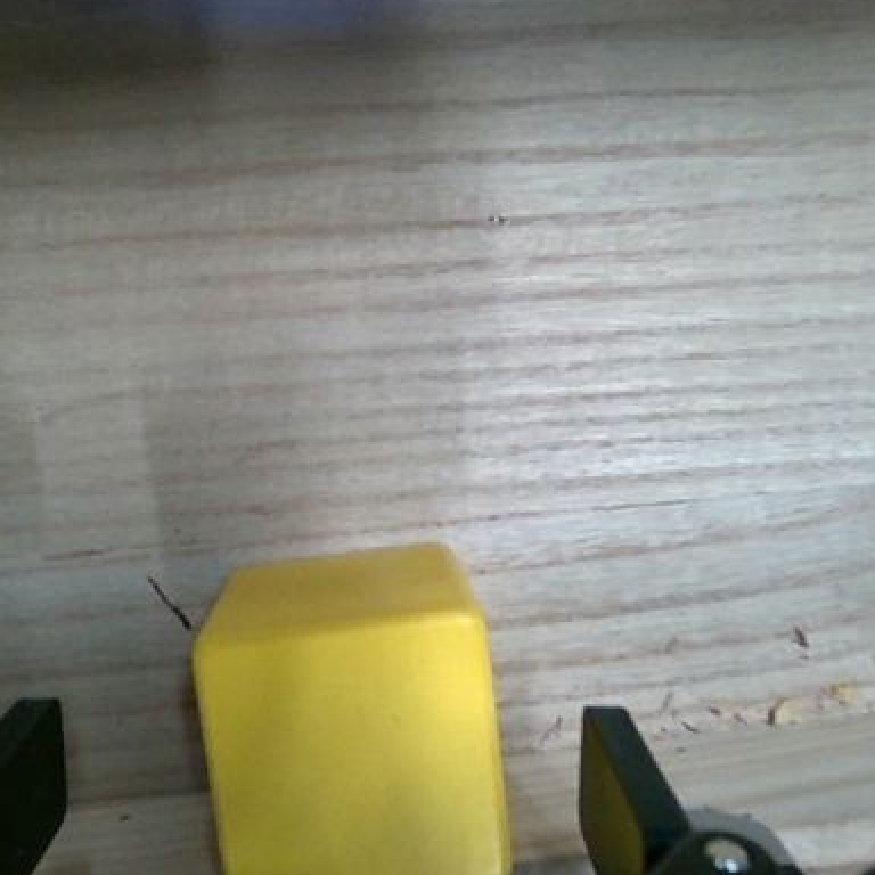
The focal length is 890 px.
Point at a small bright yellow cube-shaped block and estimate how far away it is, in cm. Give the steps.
Pixel: (345, 677)
Opposite edges: (206, 747), (496, 710)
Size in the image = √((496 - 206)² + (747 - 710)²) = 292 px
Real size ≈ 4.9 cm
Depth = focal length · real size / size in the image = 890 · 4.9 / 292 = 14.9 cm
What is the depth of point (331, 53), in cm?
18.3
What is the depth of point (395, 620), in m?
0.15
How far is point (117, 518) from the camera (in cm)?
19.0
